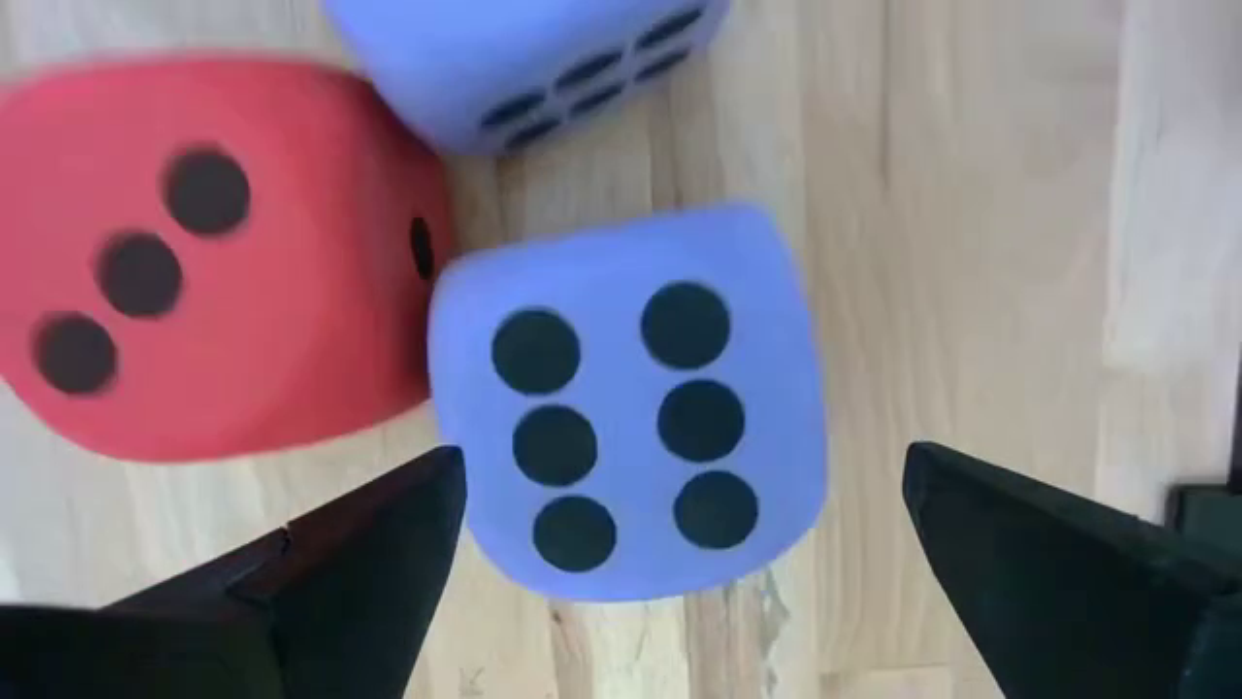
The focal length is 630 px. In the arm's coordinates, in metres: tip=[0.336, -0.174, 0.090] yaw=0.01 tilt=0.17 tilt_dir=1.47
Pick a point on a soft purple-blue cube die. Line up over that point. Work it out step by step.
Soft purple-blue cube die: pixel (621, 397)
Spot straight below the gripper: (676, 438)
Gap right in the picture ≈ -0.011 m
Gap up in the picture ≈ 0.008 m
Picture right, in the arm's axes = (cos(yaw), sin(yaw)) = (cos(0.01), sin(0.01)) = (1.000, 0.010)
Picture up, in the arm's axes = (-sin(yaw), cos(yaw)) = (-0.010, 1.000)
Move = gap right × picture right + gap up × picture up = -0.011 × (1.000, 0.010) + 0.008 × (-0.010, 1.000) = (-0.011, 0.008) m
Target = tip + move = (0.336, -0.174) + (-0.011, 0.008) = (0.325, -0.166) m
Length of the move = √((-0.011)² + 0.008²) = 0.014 m
Lined up to begin with (within 0.02 m)? 0.014 < 0.02, so yes
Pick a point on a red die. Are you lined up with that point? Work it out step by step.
Red die: pixel (196, 255)
Spot straight below the gripper: (676, 438)
Gap right in the picture ≈ -0.090 m
Gap up in the picture ≈ 0.037 m
Picture right, in the arm's axes = (cos(yaw), sin(yaw)) = (cos(0.01), sin(0.01)) = (1.000, 0.010)
Picture up, in the arm's axes = (-sin(yaw), cos(yaw)) = (-0.010, 1.000)
Move = gap right × picture right + gap up × picture up = -0.090 × (1.000, 0.010) + 0.037 × (-0.010, 1.000) = (-0.090, 0.036) m
Target = tip + move = (0.336, -0.174) + (-0.090, 0.036) = (0.246, -0.138) m
Length of the move = √((-0.090)² + 0.036²) = 0.097 m
Lined up (within 0.02 m)? 0.097 ≥ 0.02, so no
